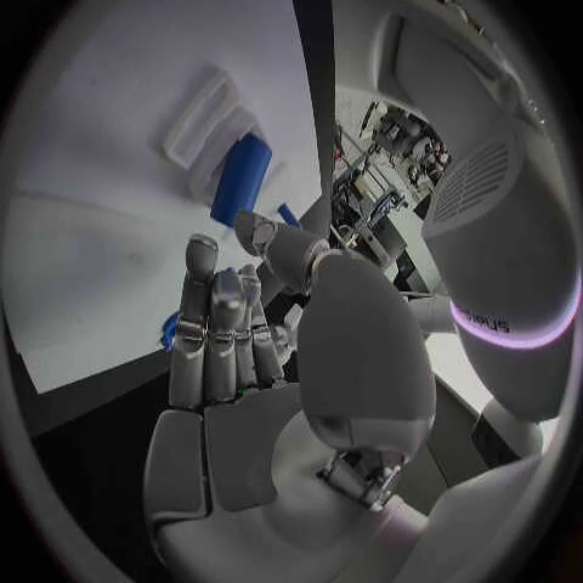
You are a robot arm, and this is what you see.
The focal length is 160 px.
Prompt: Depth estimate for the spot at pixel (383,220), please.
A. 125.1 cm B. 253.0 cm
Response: A.

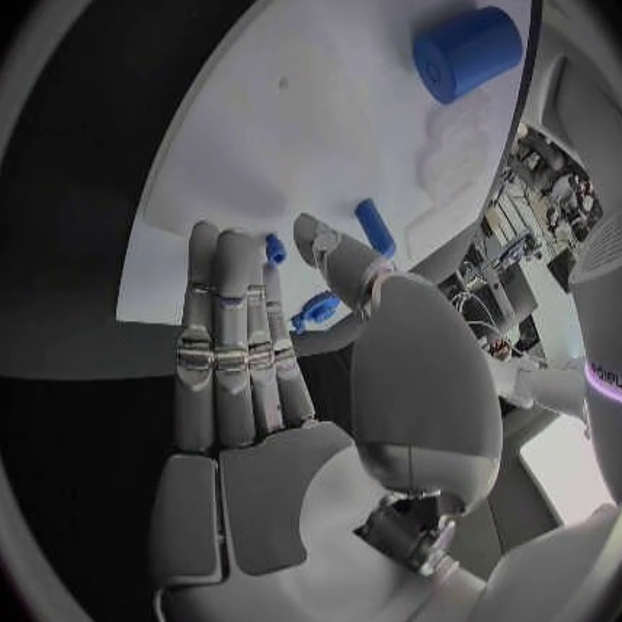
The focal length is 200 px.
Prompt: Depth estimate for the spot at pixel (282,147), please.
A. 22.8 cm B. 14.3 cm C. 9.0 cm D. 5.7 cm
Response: C.

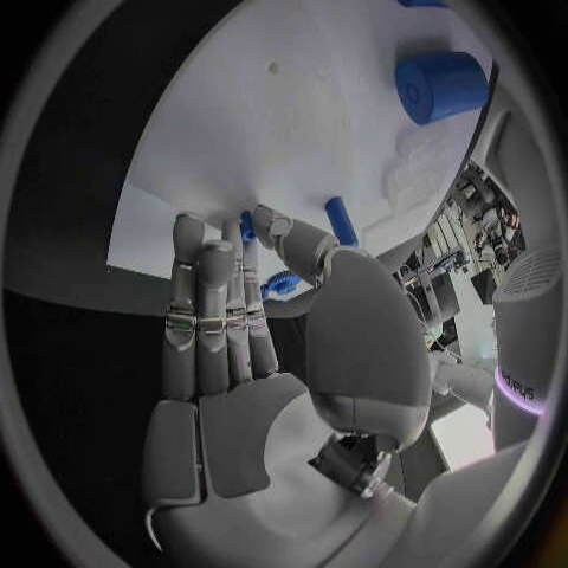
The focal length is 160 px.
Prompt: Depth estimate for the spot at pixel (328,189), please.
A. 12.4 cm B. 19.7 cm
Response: A.

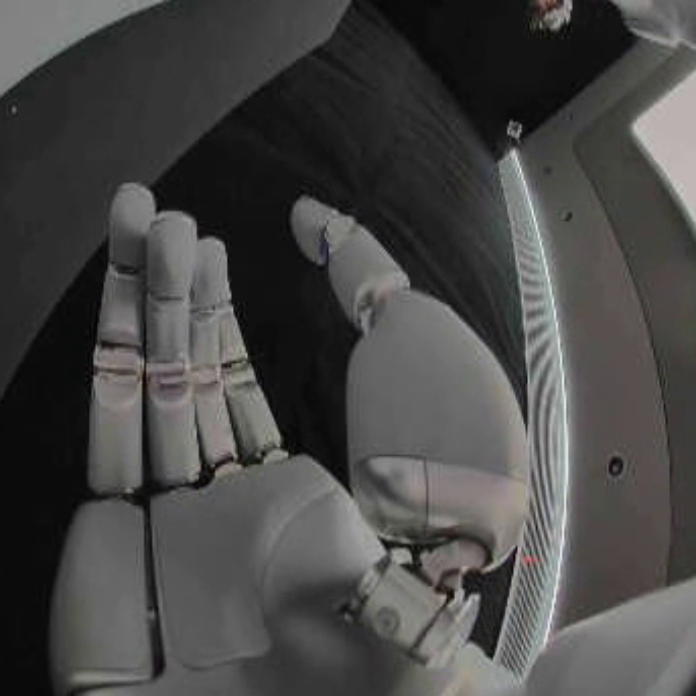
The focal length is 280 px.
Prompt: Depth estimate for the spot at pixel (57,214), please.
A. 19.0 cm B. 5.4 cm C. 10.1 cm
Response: C.

